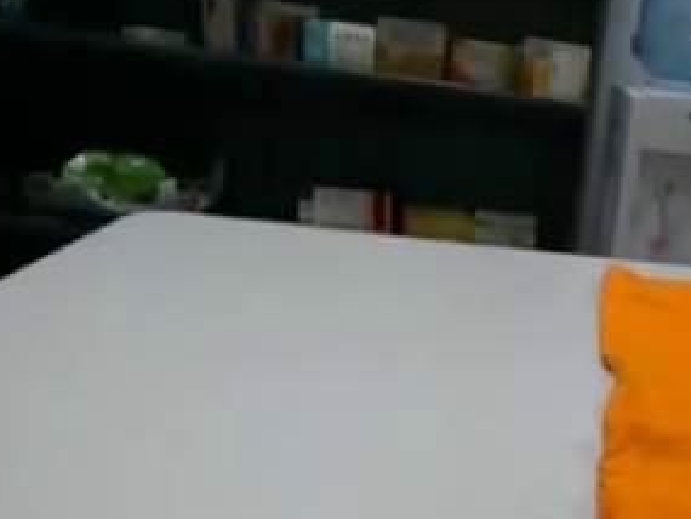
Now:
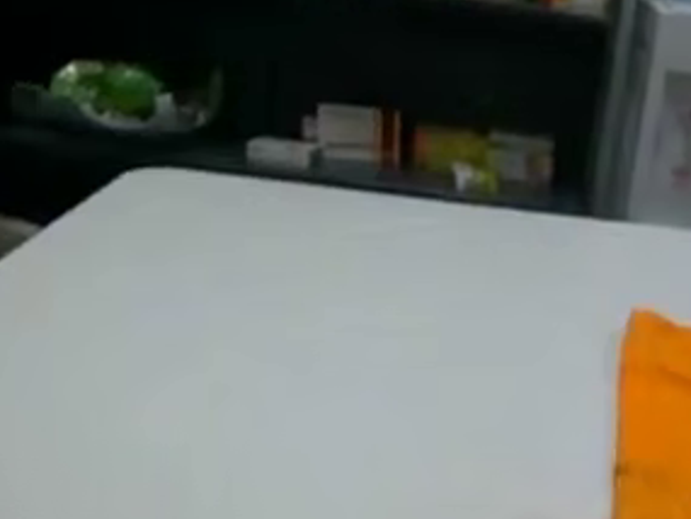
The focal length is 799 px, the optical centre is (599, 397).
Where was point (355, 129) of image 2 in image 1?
[348, 211]
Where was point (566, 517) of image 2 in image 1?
[521, 470]
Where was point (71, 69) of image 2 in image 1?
[80, 159]
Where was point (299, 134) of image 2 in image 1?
[295, 217]
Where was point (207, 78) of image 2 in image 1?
[210, 167]
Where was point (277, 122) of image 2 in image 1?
[275, 206]
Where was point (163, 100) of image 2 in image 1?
[166, 186]
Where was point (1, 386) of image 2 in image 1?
[15, 370]
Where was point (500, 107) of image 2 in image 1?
[486, 189]
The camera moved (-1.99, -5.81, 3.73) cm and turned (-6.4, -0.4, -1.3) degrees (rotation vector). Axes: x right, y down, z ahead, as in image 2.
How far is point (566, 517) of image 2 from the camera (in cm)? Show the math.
Same point in image 1: (521, 470)
Lens distortion: small
Corrected for the turn = (521, 470) rotated by (6.4, 0.4, 1.3) degrees = (526, 379)
Disparity in y = 379 - 517 = -138 px
Pixels from centre = 379 - 397 = -18 px
Depth = (focal length · move down - pixels from centre · move ahead) / disparity = (799 · (-5.81) - (-18) · 3.73) / (-138) = (-4642.19 - (-67.14)) / (-138) = -4575.05 / (-138) = 33.2 cm
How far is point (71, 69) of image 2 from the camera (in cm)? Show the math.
Same point in image 1: (80, 159)
Lens distortion: too large to triangulate
Depth by eye ≈ 154.9 cm
